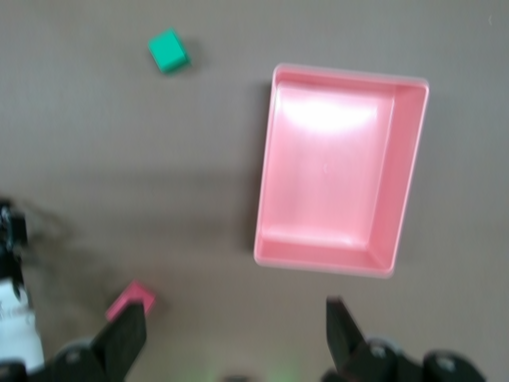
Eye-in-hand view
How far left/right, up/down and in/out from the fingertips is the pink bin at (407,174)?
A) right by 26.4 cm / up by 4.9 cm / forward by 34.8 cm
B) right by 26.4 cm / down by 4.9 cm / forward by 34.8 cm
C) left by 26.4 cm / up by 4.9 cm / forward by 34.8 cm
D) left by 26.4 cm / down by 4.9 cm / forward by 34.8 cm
A
